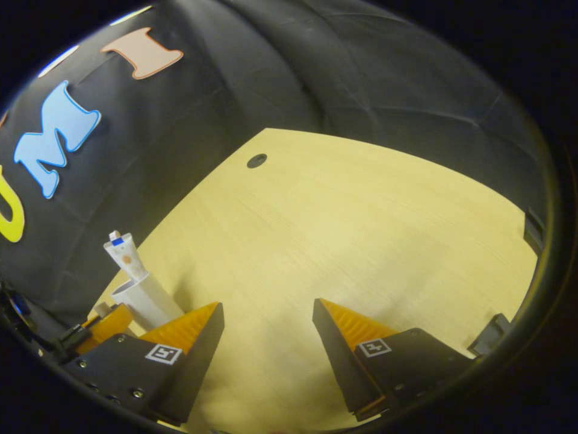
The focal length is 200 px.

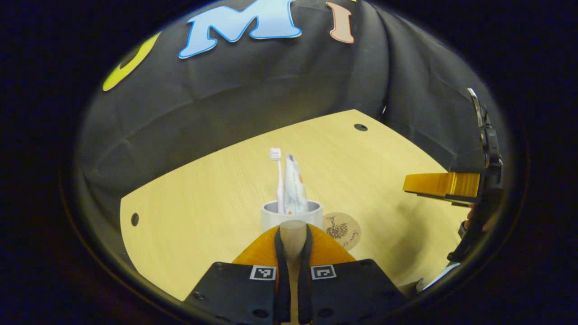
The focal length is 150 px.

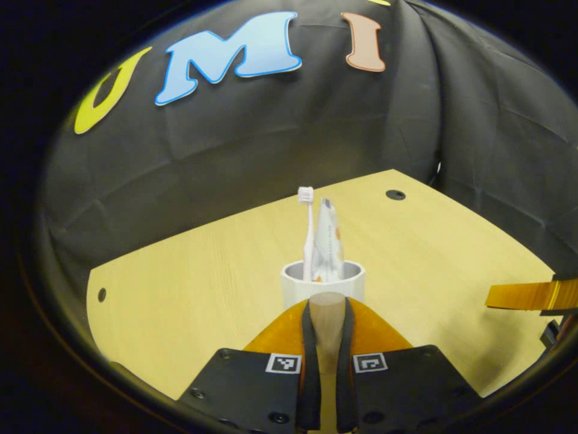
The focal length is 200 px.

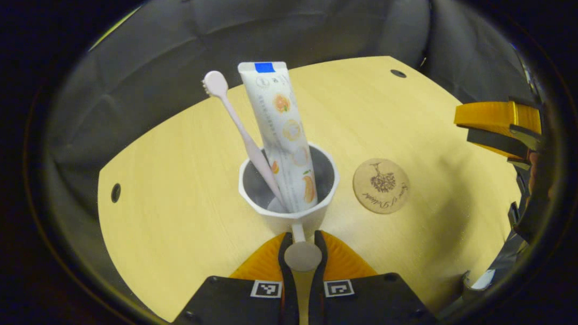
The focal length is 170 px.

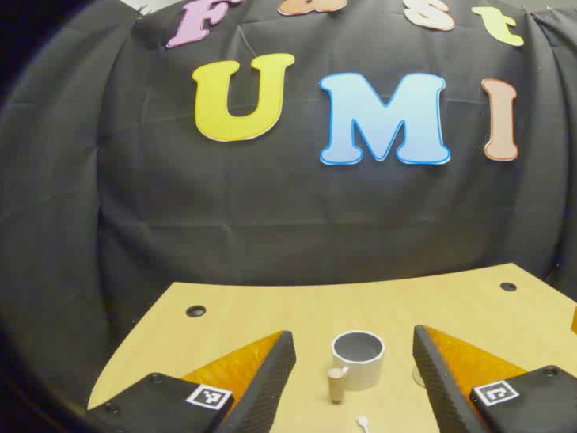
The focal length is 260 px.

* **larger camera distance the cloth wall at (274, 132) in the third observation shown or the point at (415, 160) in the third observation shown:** The point at (415, 160) in the third observation shown.
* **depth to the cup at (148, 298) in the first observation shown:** 179 millimetres.
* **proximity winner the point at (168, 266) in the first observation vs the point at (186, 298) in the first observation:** The point at (186, 298) in the first observation.
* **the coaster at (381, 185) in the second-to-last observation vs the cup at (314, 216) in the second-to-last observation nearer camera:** The cup.
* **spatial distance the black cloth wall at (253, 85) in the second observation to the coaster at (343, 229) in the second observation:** 488 millimetres.
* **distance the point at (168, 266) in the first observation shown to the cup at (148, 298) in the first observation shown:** 199 millimetres.
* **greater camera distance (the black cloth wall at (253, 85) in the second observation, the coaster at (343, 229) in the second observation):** The black cloth wall.
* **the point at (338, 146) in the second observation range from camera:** 453 millimetres.
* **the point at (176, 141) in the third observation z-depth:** 356 millimetres.
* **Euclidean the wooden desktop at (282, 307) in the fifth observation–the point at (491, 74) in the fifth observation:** 1063 millimetres.
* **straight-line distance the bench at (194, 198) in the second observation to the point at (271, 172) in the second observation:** 238 millimetres.
